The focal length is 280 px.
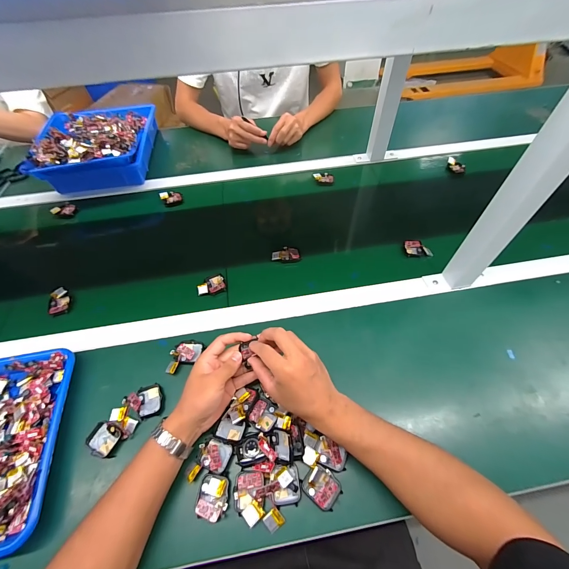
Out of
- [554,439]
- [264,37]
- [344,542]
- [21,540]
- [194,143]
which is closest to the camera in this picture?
[264,37]

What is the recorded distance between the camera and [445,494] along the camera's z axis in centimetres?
30.3

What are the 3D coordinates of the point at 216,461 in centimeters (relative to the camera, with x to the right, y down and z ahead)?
(-9.0, 23.3, 37.5)

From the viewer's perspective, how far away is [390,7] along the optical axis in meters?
0.22

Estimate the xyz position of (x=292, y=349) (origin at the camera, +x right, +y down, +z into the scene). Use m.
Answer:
(0.011, 0.081, 0.355)

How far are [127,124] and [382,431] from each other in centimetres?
88.6

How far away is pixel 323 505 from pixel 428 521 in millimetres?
116

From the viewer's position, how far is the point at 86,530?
0.966ft

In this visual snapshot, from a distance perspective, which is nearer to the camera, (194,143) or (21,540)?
(21,540)

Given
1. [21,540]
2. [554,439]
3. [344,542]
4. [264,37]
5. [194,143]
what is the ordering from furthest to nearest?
[194,143], [344,542], [554,439], [21,540], [264,37]

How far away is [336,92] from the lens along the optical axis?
91.1 cm

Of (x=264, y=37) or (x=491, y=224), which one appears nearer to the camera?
(x=264, y=37)

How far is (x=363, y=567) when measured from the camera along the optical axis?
1.473 feet

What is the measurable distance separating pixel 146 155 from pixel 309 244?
2.406ft

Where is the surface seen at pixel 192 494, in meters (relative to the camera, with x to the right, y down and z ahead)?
(-0.119, 0.271, 0.366)

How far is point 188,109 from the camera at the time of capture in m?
0.85

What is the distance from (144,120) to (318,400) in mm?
864

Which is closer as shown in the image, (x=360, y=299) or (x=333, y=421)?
(x=333, y=421)

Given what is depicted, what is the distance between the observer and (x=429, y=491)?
310 mm

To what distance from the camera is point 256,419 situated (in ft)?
1.32

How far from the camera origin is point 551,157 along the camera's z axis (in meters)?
0.32

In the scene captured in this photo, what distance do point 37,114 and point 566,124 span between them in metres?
1.19

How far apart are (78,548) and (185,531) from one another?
0.365ft
